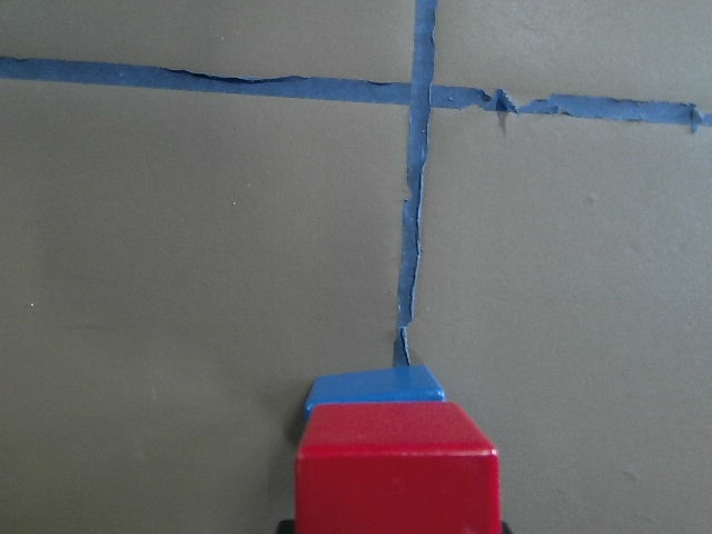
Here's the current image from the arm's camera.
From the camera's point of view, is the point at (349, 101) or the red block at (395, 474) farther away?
It would be the point at (349, 101).
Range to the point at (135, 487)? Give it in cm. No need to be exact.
The camera is 23 cm from the point at (135, 487).
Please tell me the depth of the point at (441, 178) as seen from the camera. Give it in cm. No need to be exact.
Its depth is about 23 cm.
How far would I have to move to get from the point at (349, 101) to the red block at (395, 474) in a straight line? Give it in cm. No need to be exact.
roughly 16 cm
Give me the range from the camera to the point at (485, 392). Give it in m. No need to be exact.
Estimated at 0.23 m.
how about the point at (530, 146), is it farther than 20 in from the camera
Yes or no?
no
